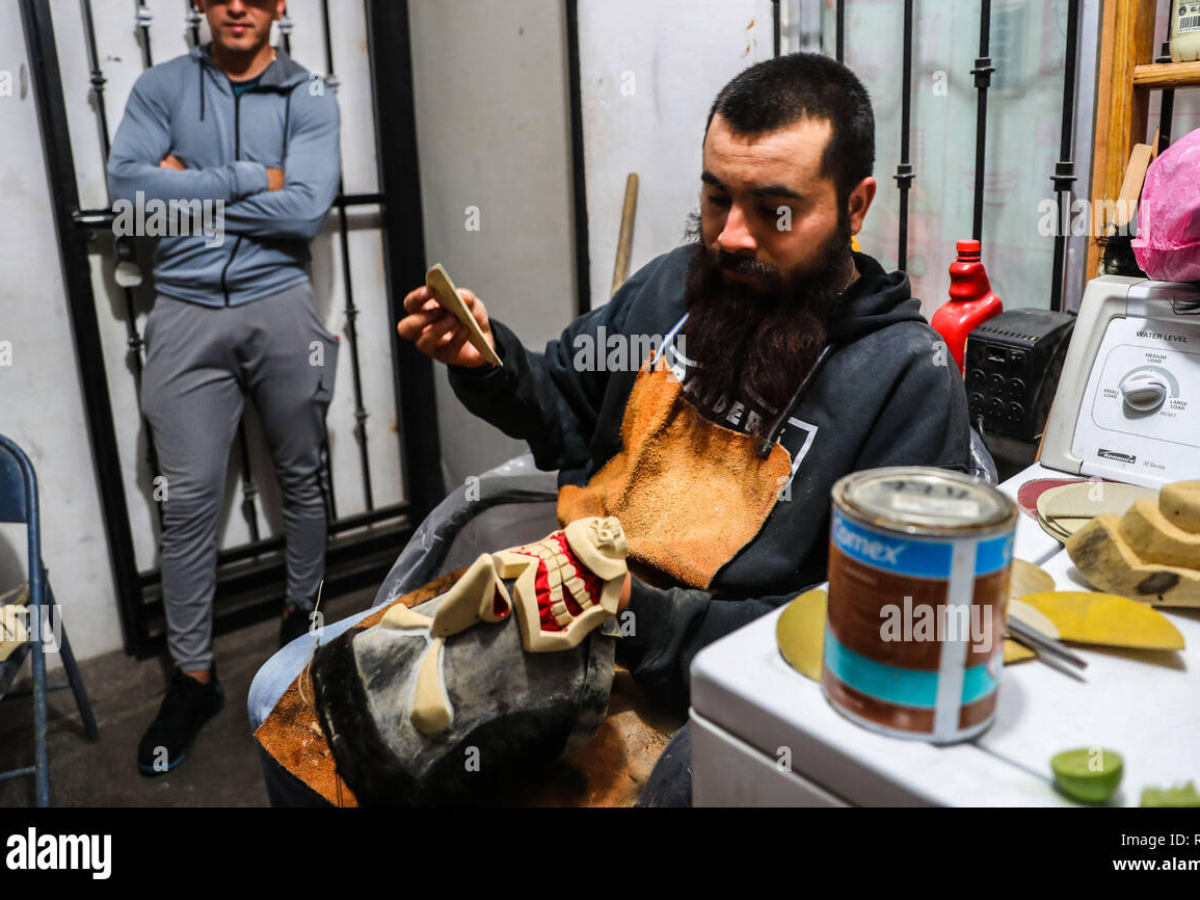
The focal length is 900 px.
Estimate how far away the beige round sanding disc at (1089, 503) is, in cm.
92.8
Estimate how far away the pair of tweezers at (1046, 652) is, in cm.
63.0
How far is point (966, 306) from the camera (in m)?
1.519
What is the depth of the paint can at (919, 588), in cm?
53.3
